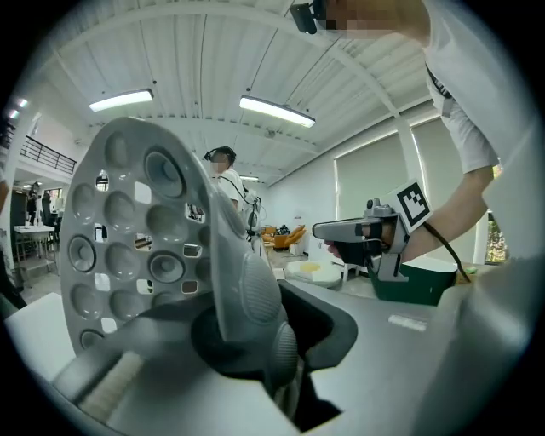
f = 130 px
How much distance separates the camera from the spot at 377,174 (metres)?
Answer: 1.84 meters
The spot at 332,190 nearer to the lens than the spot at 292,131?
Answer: Nope
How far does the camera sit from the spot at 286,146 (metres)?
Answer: 2.93 meters
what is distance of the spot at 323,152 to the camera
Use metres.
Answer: 2.67 meters
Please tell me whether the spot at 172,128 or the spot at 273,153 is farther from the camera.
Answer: The spot at 273,153
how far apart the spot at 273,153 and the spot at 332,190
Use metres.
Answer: 1.83 meters
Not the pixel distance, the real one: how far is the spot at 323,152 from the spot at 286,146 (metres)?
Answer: 0.90 meters
